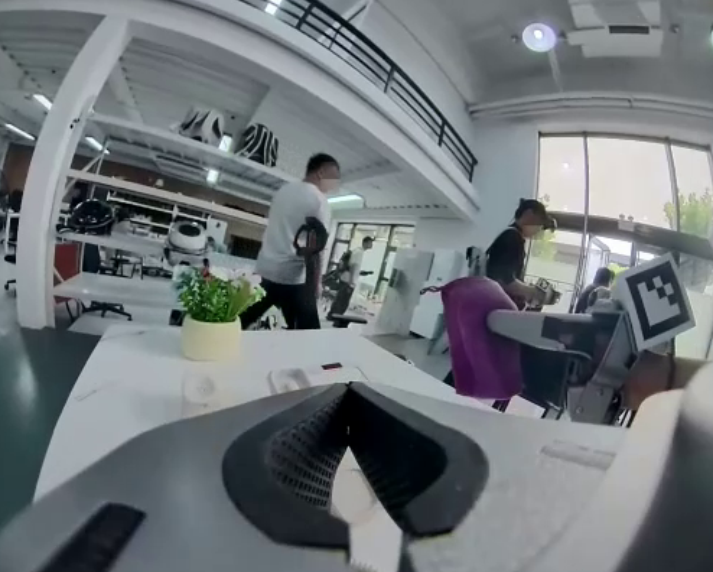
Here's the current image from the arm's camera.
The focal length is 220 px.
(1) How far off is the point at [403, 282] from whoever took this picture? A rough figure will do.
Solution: 4.21 m
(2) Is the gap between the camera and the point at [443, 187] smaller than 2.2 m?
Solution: no
